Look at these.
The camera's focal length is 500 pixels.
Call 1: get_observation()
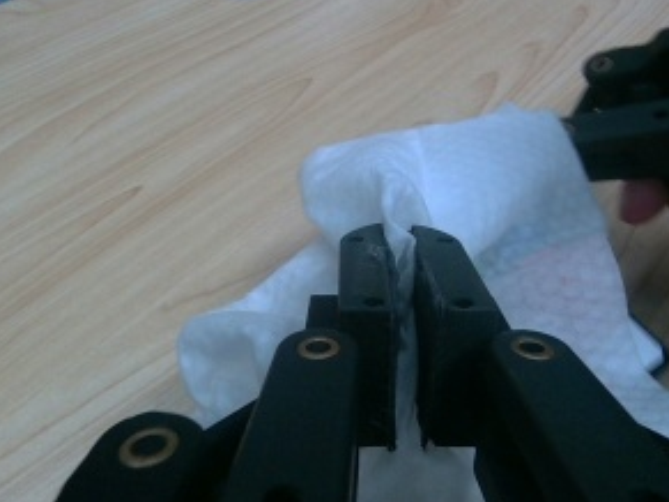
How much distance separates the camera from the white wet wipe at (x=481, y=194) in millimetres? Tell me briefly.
Maybe 122 millimeters.

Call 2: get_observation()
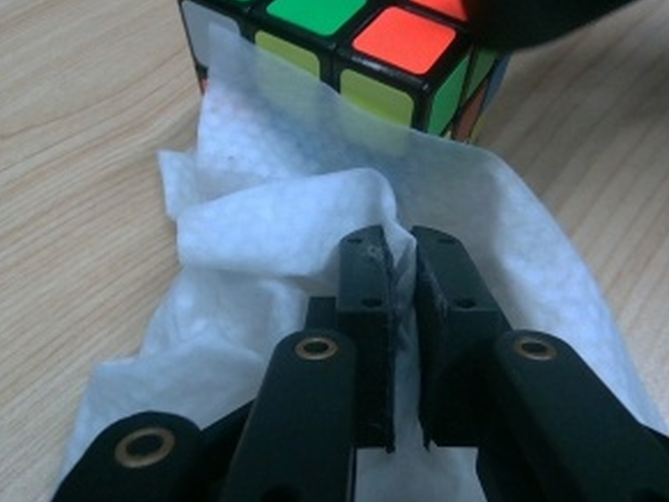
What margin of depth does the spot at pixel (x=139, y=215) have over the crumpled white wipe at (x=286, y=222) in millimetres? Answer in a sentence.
I'd say 36 millimeters.

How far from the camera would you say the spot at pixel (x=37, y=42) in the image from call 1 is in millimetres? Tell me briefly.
About 279 millimeters.

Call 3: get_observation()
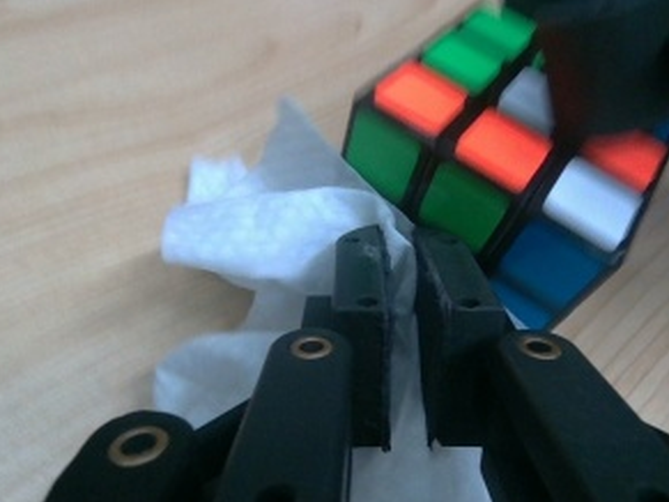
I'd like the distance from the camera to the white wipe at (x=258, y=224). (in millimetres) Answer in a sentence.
The white wipe at (x=258, y=224) sits about 93 millimeters away.

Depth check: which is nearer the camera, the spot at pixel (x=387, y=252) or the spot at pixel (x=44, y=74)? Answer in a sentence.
It looks like the spot at pixel (x=387, y=252) is nearer.

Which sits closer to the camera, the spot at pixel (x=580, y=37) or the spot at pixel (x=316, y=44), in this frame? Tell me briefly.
Should be the spot at pixel (x=580, y=37).

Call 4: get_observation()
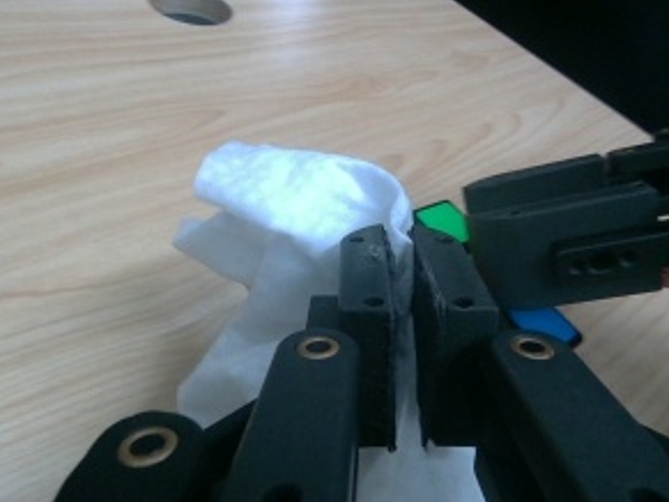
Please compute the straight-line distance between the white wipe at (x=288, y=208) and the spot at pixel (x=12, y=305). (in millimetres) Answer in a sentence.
That's roughly 112 millimeters.

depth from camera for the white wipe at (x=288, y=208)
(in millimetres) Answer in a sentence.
That's 90 millimeters.

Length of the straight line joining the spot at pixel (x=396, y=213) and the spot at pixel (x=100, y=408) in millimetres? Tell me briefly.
Roughly 105 millimeters in a straight line.

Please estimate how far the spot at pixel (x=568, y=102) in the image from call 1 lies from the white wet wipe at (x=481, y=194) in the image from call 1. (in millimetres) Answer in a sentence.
My estimate is 144 millimeters.

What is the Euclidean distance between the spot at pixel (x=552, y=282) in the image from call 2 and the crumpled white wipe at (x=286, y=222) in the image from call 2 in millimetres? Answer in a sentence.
The distance is about 54 millimeters.

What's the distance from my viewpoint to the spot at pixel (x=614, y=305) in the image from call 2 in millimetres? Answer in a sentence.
Its depth is about 123 millimeters.

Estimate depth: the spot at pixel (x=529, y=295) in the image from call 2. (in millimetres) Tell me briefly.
97 millimeters or so.

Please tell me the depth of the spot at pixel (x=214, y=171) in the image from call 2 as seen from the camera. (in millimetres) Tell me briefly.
Around 115 millimeters.

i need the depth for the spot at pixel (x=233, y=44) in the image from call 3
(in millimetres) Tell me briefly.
Approximately 188 millimeters.

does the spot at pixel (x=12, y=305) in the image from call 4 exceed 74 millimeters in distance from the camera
Yep

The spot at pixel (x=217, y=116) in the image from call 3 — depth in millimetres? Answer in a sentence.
It's 165 millimeters away.

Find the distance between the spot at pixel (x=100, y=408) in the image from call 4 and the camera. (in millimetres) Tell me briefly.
Looks like 140 millimeters.

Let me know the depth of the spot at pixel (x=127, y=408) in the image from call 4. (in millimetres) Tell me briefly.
Roughly 142 millimeters from the viewpoint.

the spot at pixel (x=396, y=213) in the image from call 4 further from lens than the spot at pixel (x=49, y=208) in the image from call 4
Nope

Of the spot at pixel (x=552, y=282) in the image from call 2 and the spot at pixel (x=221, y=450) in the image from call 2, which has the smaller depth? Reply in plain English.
The spot at pixel (x=221, y=450) in the image from call 2, I think.

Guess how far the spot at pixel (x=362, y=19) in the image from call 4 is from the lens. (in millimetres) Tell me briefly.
364 millimeters or so.

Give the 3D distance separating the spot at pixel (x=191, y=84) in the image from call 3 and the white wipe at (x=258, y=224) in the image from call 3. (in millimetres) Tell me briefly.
Roughly 100 millimeters in a straight line.

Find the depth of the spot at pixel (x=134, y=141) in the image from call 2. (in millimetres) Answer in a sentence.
The spot at pixel (x=134, y=141) in the image from call 2 sits about 150 millimeters away.

